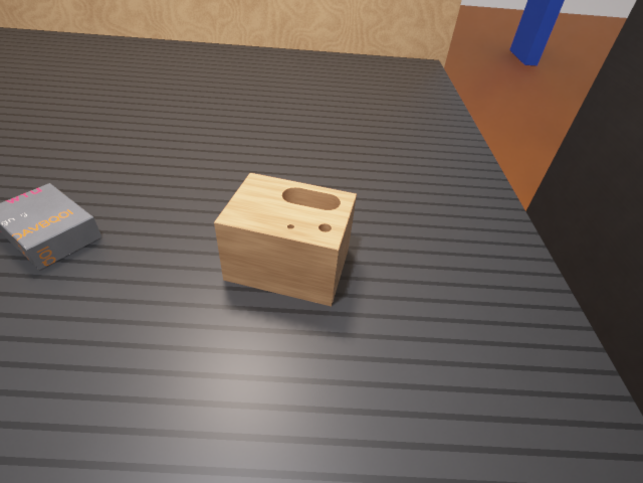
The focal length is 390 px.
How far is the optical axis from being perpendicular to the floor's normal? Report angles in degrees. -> 43°
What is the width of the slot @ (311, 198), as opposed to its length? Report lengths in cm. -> 1.9cm
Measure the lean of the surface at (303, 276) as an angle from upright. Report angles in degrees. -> 0°
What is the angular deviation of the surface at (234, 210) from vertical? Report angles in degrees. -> 90°
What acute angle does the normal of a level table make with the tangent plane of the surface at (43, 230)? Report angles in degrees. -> 90°
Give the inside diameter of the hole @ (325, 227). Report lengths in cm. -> 0.8cm
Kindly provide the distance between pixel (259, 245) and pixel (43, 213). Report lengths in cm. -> 17.5cm
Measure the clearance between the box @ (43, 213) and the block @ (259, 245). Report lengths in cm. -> 10.8cm
